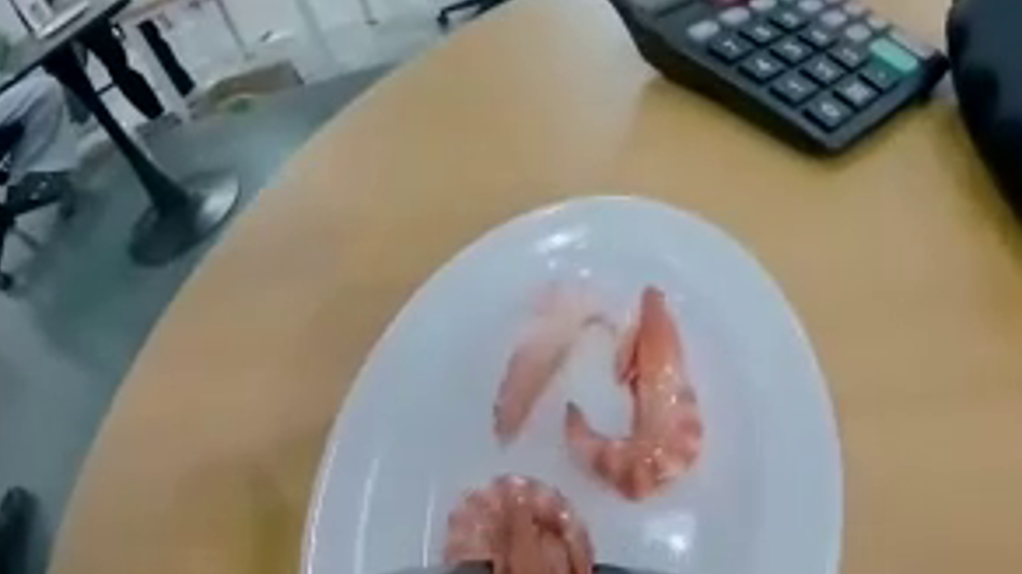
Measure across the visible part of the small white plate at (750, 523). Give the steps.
Actual size ≈ 12.5 cm
Edges: (350, 389), (829, 406)
Apparent size = √((829 − 350)² + (406 − 389)²) = 479 px
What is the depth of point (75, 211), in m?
1.762
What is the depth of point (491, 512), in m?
0.125
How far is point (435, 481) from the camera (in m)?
0.131
